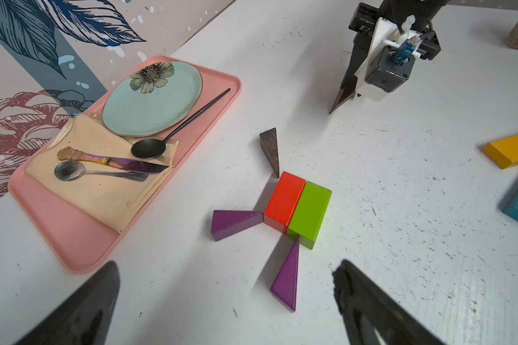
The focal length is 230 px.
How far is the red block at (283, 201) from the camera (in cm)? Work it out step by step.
True span: about 2.8 cm
Edges: (271, 197), (295, 206)
Apparent span = sqrt((295 - 271)^2 + (206 - 197)^2) = 26 px
Distance from the camera = focal length * true span / apparent span = 230 * 2.8 / 26 = 24.8 cm
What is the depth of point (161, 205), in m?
0.32
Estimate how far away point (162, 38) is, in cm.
56.9
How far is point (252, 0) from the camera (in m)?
0.66
